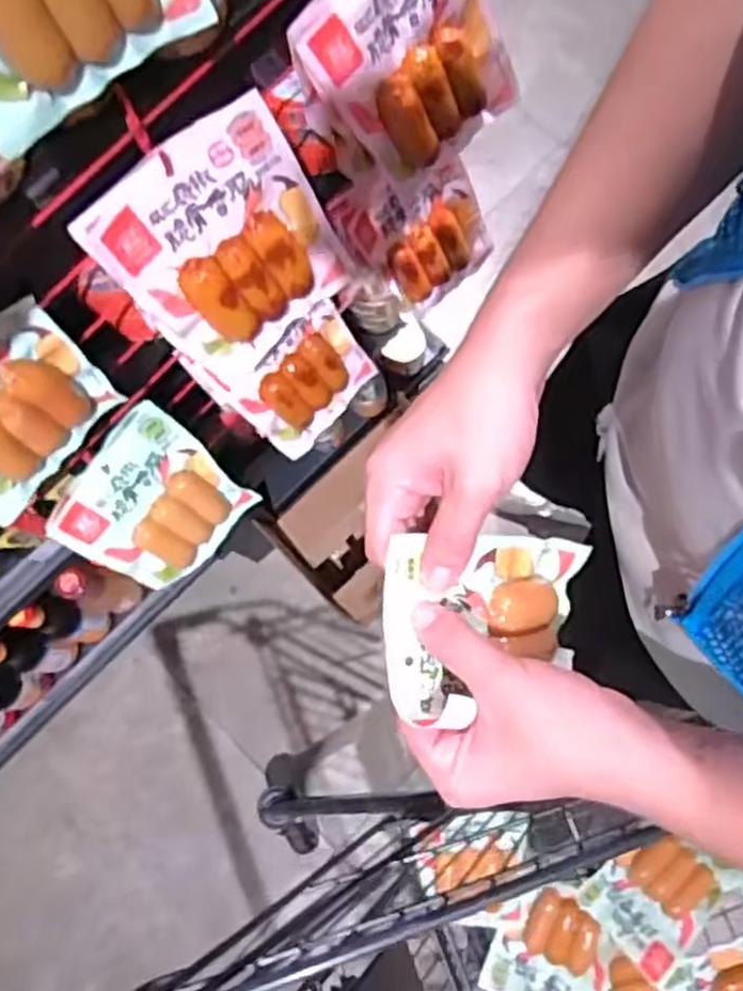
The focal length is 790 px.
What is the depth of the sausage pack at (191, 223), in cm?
49.6
